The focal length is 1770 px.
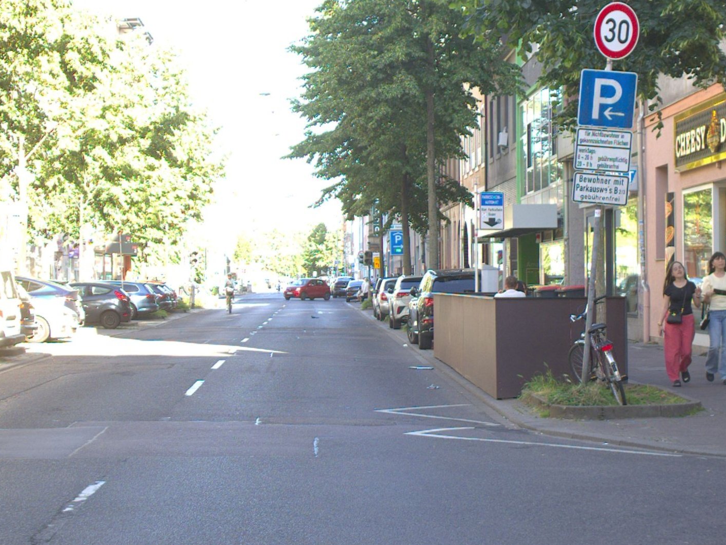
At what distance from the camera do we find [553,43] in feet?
71.5

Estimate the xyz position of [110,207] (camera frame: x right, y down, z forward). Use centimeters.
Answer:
(-859, -221, 5993)

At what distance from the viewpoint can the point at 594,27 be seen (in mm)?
19994

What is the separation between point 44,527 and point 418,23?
35.6m

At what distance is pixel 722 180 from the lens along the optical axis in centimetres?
2946

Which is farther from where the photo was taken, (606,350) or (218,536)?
(606,350)

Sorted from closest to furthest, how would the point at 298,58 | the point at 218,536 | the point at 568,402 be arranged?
the point at 218,536
the point at 568,402
the point at 298,58

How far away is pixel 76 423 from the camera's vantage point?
19.4 meters

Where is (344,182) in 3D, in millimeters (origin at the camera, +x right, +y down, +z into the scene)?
(-646, -3102, 61385)

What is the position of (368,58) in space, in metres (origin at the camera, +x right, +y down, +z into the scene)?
(0.14, -5.43, 45.15)

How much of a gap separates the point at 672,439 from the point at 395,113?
28902mm

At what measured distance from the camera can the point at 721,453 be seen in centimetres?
1593

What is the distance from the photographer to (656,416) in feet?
60.1

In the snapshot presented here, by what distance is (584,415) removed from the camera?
60.7 feet

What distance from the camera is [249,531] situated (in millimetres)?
10894

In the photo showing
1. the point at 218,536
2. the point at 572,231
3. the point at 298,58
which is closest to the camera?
the point at 218,536

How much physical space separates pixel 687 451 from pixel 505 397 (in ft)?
21.7

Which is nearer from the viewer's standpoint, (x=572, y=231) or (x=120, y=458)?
(x=120, y=458)

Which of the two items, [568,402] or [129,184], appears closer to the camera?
[568,402]

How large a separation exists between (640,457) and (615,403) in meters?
2.94

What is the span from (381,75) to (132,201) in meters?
15.2

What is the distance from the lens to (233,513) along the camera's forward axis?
11.8 metres

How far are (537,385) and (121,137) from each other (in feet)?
93.3
